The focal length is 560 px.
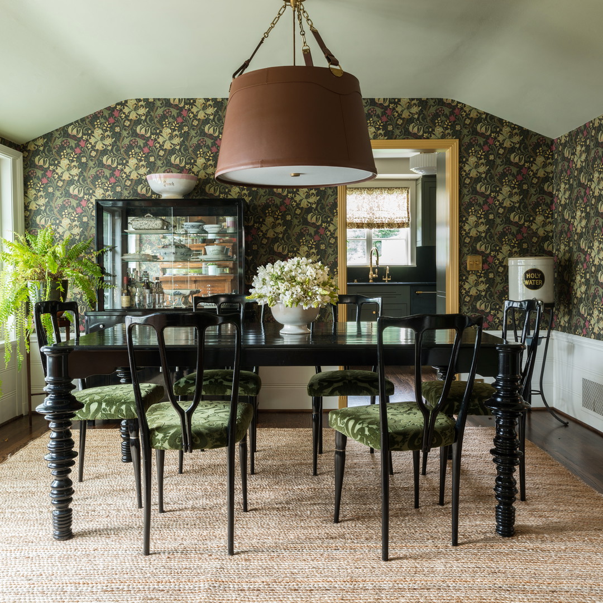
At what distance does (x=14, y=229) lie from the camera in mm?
4422

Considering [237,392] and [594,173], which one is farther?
[594,173]

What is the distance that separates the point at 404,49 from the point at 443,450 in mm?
2643

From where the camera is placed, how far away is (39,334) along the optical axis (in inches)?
109

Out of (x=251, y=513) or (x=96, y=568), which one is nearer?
(x=96, y=568)

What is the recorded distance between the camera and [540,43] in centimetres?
330

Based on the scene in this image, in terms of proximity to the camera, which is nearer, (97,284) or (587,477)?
(587,477)

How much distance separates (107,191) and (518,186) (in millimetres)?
3386

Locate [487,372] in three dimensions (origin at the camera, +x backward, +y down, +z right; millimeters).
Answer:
(-2404, 307, 802)

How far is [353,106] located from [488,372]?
127 centimetres

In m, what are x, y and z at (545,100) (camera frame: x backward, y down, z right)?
(-3.95, -1.43, 1.73)

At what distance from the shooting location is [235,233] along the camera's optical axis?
174 inches

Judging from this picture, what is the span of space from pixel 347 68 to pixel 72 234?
2.55 m

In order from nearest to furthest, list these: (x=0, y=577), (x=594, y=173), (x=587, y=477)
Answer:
(x=0, y=577) → (x=587, y=477) → (x=594, y=173)

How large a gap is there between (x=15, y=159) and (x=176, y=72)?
1517mm

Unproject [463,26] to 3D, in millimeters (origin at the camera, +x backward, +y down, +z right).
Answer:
(-3348, -1653, 972)

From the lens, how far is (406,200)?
26.5ft

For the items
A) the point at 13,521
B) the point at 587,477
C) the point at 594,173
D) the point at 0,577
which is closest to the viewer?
the point at 0,577

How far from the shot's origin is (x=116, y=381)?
4.20 m

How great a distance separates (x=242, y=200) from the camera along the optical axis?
171 inches

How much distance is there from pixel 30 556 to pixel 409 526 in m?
1.53

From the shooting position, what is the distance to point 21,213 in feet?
14.8

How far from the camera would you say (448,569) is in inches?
80.2
